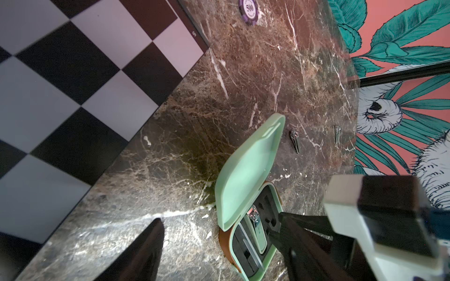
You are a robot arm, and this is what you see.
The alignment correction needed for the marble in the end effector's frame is nine centimetres right and seven centimetres up.
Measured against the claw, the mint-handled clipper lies right.
